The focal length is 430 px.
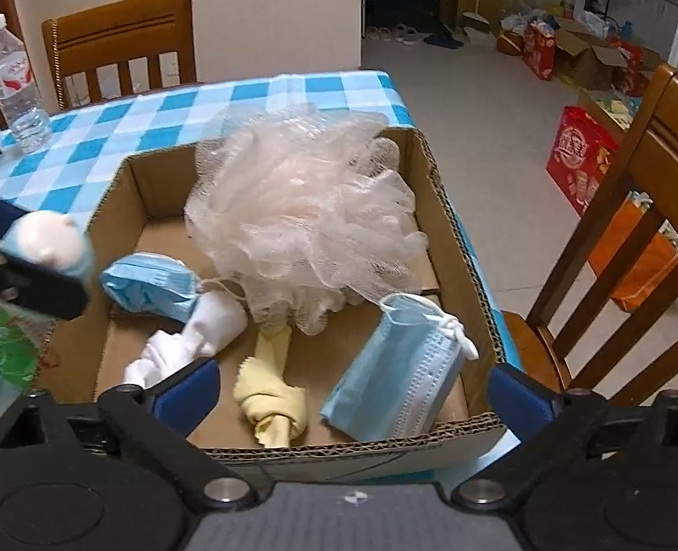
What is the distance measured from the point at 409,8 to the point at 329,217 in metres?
3.941

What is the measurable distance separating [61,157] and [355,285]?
513mm

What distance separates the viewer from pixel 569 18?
8.759 feet

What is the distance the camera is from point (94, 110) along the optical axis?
1.954 feet

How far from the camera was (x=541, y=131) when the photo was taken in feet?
6.633

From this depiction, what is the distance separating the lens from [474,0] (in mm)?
2963

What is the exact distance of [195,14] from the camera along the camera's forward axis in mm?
1723

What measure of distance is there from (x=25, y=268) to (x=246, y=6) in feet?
6.817

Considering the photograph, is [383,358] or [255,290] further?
[255,290]

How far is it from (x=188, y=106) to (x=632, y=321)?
68.7 centimetres

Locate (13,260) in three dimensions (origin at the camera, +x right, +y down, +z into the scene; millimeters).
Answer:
(-117, -5, 123)

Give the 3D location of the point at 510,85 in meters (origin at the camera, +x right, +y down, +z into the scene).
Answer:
(1.101, -1.226, 2.441)

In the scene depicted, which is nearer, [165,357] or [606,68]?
[165,357]

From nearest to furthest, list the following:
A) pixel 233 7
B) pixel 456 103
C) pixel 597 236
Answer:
pixel 597 236
pixel 233 7
pixel 456 103

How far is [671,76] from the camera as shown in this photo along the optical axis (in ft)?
1.237

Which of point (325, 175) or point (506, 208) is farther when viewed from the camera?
point (506, 208)

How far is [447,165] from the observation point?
1.784 metres

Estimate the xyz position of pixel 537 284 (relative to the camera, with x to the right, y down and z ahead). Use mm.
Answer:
(652, 32, 1323)

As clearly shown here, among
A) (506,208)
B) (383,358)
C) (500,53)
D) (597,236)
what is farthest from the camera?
(500,53)

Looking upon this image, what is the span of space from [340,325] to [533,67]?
310.3 centimetres

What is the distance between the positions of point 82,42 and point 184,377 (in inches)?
41.38

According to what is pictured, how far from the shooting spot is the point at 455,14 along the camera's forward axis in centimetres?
316.8

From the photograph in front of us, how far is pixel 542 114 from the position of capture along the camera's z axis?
2160 mm
